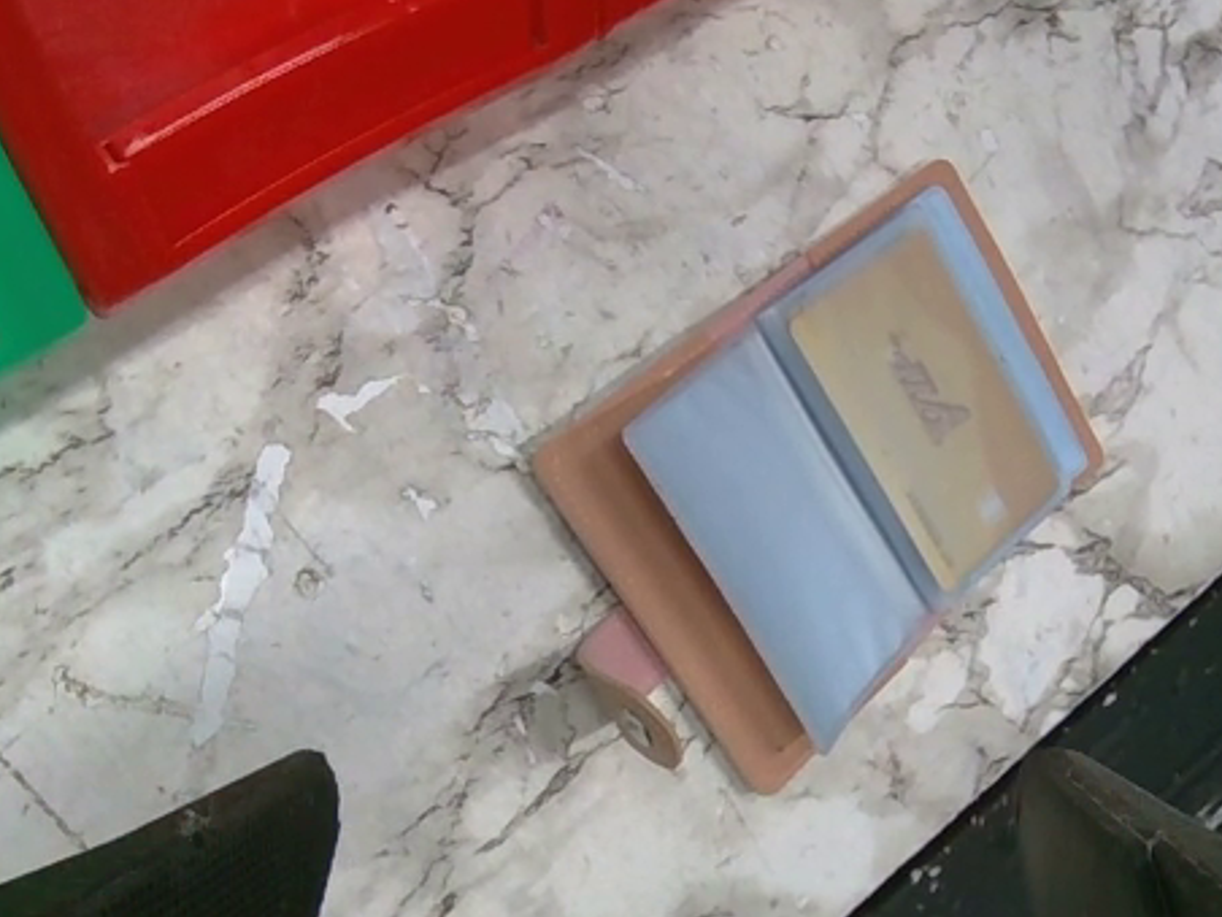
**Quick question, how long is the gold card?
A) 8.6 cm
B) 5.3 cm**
A

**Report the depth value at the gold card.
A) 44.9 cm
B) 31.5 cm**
B

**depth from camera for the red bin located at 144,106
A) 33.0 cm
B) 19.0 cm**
B

